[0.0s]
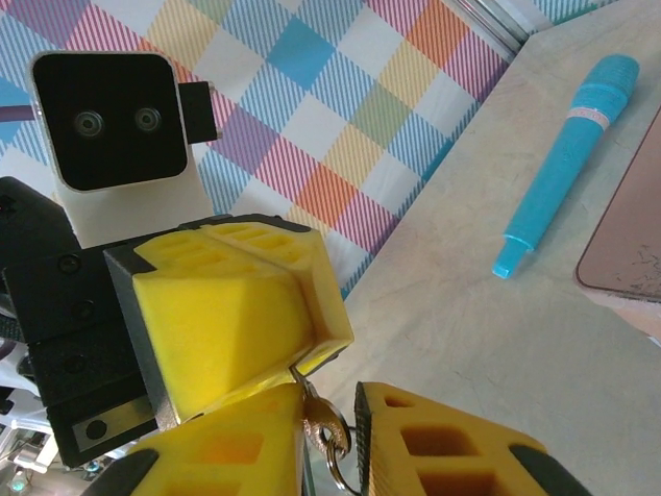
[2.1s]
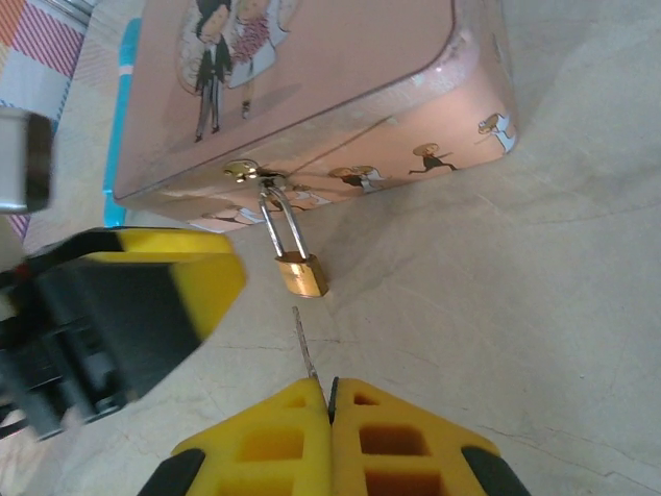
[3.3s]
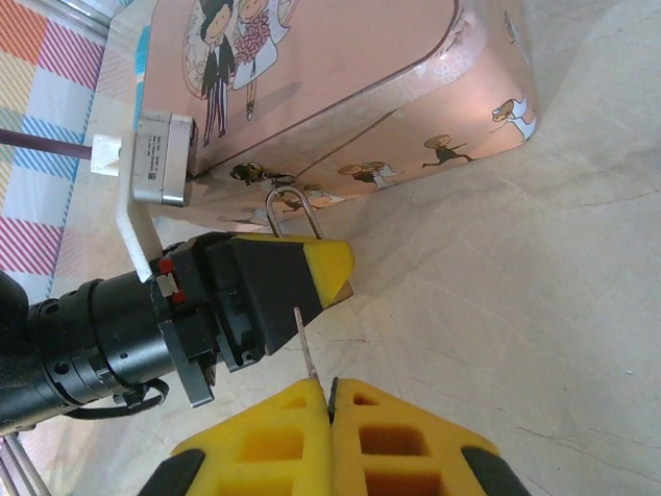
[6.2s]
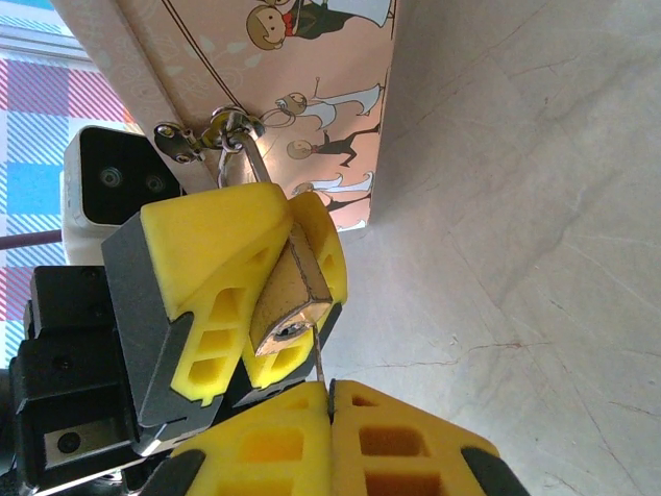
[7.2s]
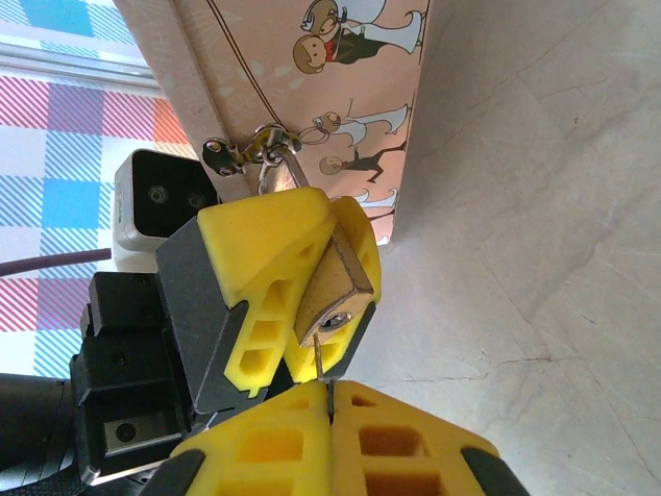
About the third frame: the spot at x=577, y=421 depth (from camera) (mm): 162
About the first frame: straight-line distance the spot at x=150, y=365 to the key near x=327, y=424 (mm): 46
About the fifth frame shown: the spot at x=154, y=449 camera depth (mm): 130
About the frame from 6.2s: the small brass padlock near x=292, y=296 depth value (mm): 103
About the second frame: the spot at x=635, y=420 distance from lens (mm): 156
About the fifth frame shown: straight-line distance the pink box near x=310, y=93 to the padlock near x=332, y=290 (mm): 68
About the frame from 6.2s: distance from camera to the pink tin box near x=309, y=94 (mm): 132
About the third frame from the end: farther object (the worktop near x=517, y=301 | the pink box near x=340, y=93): worktop
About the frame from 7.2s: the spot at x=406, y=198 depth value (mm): 251
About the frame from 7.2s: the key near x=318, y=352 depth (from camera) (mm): 129
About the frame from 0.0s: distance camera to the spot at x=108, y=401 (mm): 131
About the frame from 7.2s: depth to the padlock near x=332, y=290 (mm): 114
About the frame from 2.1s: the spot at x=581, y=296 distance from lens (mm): 176
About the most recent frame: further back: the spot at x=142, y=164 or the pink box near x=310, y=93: spot at x=142, y=164
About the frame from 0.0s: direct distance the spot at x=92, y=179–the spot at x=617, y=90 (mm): 441
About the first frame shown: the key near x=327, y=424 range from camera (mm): 85
